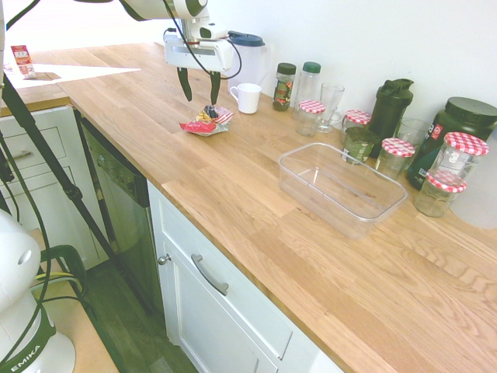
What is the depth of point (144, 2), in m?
0.635
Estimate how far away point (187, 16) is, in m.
0.659
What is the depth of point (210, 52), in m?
0.770
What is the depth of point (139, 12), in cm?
65.6
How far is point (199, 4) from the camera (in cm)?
64.5
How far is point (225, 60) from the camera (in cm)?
76.5
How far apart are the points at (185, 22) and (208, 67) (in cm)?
11.4
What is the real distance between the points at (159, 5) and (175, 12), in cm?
3.5
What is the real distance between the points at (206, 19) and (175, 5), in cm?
12.6
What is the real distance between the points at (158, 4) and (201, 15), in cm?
12.4
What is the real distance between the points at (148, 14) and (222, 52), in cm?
18.4
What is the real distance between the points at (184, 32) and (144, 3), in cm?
12.4
